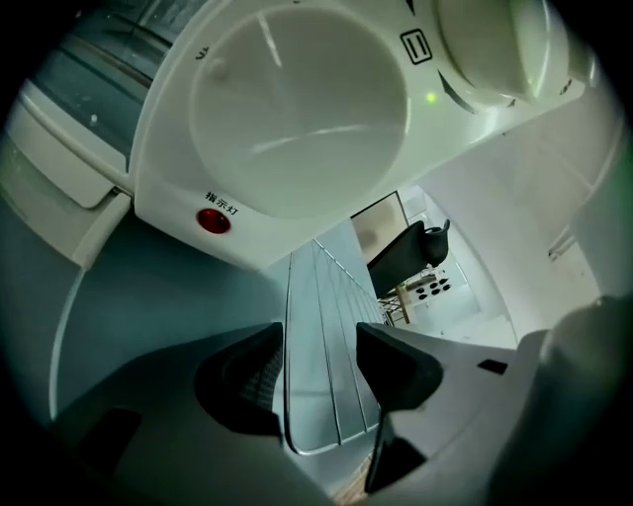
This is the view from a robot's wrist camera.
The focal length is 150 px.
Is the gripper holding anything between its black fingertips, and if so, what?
A wire rack seems to be between them
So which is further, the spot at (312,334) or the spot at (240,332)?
the spot at (312,334)
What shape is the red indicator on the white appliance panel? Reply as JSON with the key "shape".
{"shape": "oval"}
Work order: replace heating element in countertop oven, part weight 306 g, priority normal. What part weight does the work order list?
306 g
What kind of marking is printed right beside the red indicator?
Small dark Chinese characters are printed next to it.
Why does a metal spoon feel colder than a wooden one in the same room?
Metal conducts heat away from your hand faster than wood does, so it feels colder even at the same temperature.
